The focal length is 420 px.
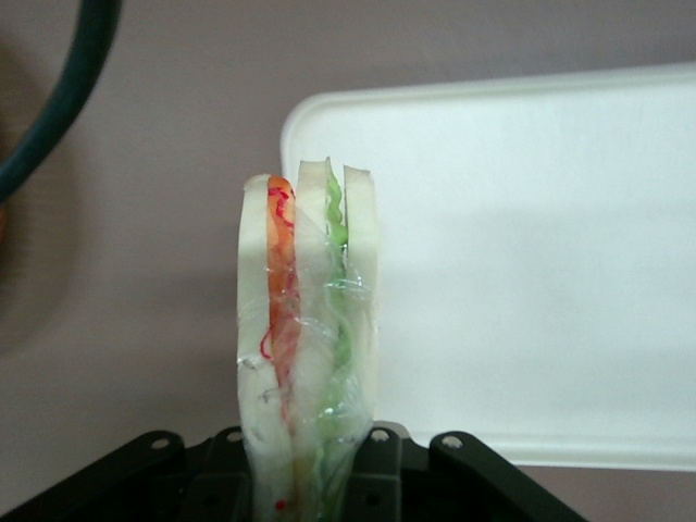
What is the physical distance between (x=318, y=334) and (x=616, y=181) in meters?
0.25

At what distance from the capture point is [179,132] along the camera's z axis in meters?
0.30

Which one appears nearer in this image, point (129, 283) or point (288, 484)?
point (288, 484)

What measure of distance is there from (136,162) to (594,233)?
33.0 cm

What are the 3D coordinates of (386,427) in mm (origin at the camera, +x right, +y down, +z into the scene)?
(10, 46, 121)

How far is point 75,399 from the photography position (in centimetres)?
35.9

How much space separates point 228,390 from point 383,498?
0.917 feet

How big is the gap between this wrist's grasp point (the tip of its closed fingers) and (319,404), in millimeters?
55

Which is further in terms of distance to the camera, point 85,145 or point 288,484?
point 85,145

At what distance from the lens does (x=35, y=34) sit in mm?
305

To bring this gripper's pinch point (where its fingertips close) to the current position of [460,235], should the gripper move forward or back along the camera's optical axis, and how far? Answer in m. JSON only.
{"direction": "forward", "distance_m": 0.129}

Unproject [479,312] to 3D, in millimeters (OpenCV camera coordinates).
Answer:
(91, 33, 300)

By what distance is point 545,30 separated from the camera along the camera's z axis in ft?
0.86

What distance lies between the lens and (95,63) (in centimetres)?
30.1

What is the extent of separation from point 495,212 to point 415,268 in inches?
2.59

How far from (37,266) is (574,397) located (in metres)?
0.43

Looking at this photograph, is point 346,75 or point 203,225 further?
point 203,225

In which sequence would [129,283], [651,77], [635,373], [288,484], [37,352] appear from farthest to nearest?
[37,352] → [129,283] → [635,373] → [651,77] → [288,484]

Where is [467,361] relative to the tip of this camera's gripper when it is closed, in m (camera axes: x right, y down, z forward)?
(0.097, 0.017, 0.144)

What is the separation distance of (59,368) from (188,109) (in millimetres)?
244

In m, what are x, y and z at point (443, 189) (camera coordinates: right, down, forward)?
(0.063, -0.052, 0.288)

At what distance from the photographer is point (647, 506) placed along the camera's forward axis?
1.023 ft

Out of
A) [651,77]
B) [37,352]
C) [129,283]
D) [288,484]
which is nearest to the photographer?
[288,484]

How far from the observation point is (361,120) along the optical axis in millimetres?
285

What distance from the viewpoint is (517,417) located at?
311mm

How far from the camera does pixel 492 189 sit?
0.28 metres

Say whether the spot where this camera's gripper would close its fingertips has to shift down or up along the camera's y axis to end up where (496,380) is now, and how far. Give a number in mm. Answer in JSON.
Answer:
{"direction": "down", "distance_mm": 31}
